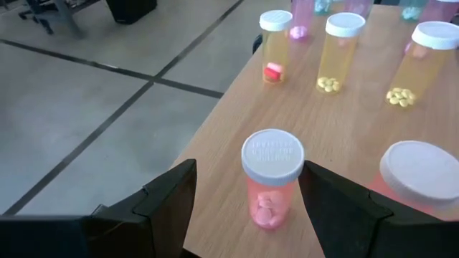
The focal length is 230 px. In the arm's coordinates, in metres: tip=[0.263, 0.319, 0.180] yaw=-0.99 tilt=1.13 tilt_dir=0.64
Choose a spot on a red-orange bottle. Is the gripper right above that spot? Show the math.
Red-orange bottle: at (272, 178)
Where the gripper would land: (252, 171)
Gap right in the image ≈ 0.008 m
Gap up in the image ≈ -0.014 m
Image right, in the arm's axes = (cos(yaw), sin(yaw)) = (cos(-0.99), sin(-0.99)) = (0.549, -0.836)
Image up, in the arm's axes = (-sin(yaw), cos(yaw)) = (0.836, 0.549)
Move = gap right × image right + gap up × image up = 0.008 × (0.549, -0.836) + (-0.014) × (0.836, 0.549) = (-0.007, -0.014) m
Goal = tip + move = (0.263, 0.319) + (-0.007, -0.014) = (0.256, 0.305) m
Length of the move = √((-0.007)² + (-0.014)²) = 0.016 m
Lined up (within 0.02 m)? 0.016 < 0.02, so yes
